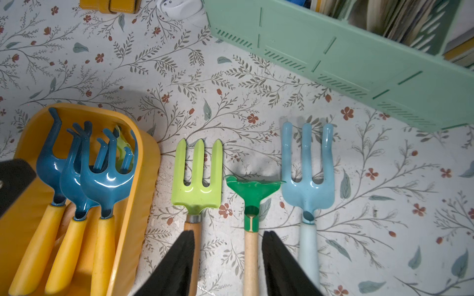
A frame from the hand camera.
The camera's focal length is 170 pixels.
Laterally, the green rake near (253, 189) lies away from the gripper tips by 29 millimetres right.
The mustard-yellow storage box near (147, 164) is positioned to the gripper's left.
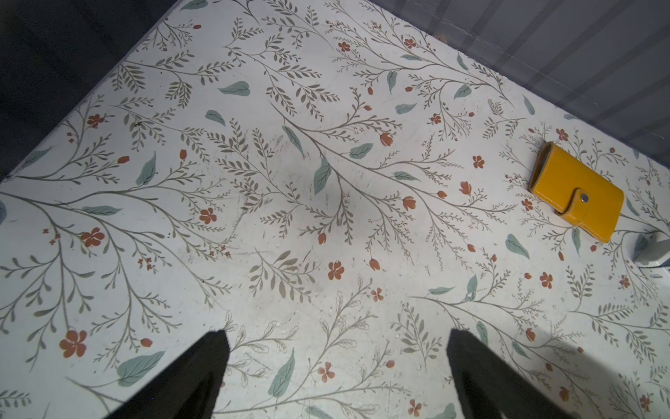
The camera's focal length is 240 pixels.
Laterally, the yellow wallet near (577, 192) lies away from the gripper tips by 282 millimetres right.
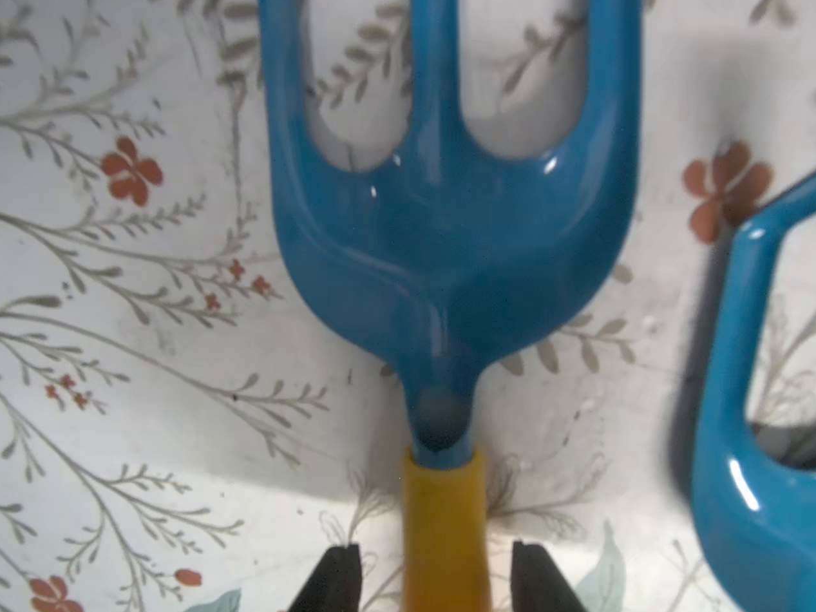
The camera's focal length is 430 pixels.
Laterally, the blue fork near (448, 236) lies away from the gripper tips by 4 millimetres right.
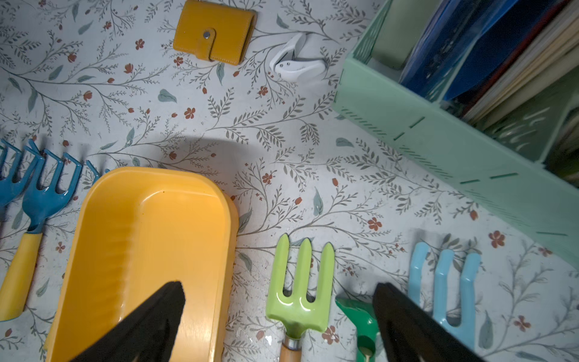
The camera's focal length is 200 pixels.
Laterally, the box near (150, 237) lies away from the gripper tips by 174 millimetres left.
